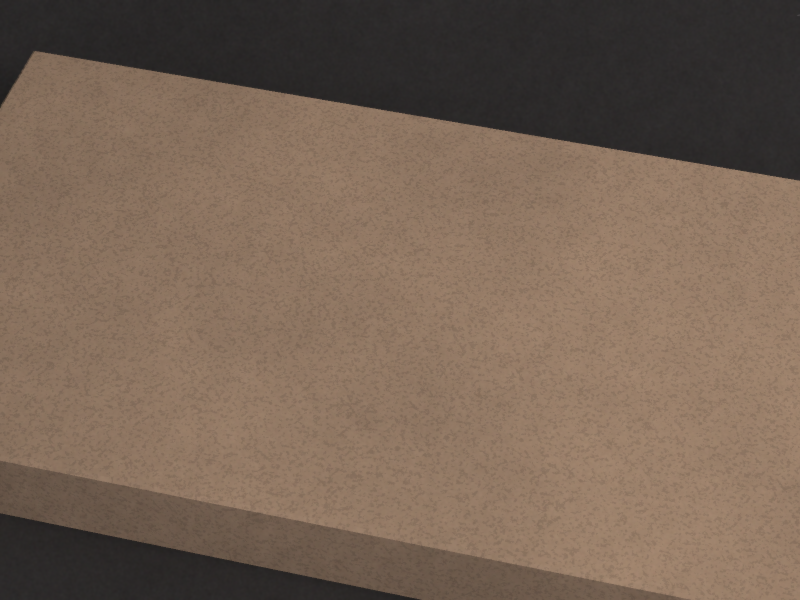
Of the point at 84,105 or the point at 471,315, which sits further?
the point at 84,105

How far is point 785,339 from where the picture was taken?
47.2 centimetres

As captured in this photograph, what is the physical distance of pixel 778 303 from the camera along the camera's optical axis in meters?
0.48

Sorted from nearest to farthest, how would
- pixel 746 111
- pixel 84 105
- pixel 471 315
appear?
pixel 471 315 < pixel 84 105 < pixel 746 111

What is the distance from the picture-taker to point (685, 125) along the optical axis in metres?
0.56

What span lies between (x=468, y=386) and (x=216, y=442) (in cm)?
5.9

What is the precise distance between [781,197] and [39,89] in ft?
0.63

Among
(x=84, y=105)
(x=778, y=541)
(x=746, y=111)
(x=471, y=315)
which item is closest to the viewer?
(x=778, y=541)

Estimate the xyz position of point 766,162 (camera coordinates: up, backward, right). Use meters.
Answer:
(0.037, -0.549, 0.099)

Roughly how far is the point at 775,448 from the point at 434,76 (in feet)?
0.57

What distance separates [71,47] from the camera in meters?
0.58

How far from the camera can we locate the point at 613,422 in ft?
1.48

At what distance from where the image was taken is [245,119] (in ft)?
1.72

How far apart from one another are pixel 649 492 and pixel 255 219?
12.3 centimetres

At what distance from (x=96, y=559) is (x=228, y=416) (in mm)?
43

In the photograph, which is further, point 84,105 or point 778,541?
point 84,105

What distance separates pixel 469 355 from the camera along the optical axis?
46.6cm

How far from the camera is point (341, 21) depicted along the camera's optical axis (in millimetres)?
589

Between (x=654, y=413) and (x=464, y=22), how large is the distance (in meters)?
0.18

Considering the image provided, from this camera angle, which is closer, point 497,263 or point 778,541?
point 778,541

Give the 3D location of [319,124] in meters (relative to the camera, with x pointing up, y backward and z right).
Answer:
(0.045, -0.524, -0.021)

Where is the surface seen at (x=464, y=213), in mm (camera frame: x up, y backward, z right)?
(21, -501, 16)

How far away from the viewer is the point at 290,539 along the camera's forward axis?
436 millimetres
